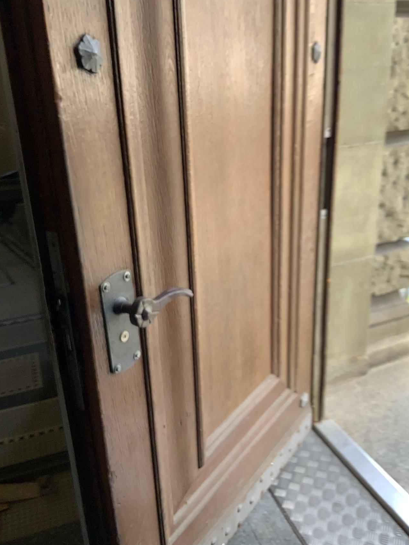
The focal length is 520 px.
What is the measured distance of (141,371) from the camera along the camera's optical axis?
1.12 m

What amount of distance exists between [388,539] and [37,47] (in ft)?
5.69

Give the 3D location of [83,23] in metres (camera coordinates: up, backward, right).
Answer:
(0.39, -0.82, -0.19)

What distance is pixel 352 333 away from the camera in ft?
8.00

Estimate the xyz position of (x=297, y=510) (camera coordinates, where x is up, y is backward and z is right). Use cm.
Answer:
(-85, -183, 33)

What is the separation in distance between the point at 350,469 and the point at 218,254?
3.83 feet

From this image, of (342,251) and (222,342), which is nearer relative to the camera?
(222,342)

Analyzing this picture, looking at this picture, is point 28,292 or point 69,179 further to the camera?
point 28,292

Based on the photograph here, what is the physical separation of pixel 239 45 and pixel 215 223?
16.6 inches

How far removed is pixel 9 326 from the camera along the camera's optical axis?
10.9 feet

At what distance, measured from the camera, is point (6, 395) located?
8.63 feet

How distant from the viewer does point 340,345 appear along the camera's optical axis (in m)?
2.42

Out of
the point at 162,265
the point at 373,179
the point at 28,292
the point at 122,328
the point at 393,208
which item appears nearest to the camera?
the point at 122,328

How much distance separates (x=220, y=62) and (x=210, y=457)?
40.2 inches

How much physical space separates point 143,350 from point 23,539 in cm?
114

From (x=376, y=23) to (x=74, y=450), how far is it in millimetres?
1824

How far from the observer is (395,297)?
8.52ft

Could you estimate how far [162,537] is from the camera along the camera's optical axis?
1.31 metres

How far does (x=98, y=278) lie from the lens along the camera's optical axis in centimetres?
95

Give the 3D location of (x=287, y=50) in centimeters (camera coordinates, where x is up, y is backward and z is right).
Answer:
(61, -142, 23)

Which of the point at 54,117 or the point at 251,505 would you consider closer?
the point at 54,117

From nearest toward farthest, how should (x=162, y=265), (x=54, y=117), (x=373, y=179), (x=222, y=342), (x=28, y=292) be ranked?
(x=54, y=117) → (x=162, y=265) → (x=222, y=342) → (x=373, y=179) → (x=28, y=292)

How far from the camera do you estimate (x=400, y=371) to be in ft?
8.45
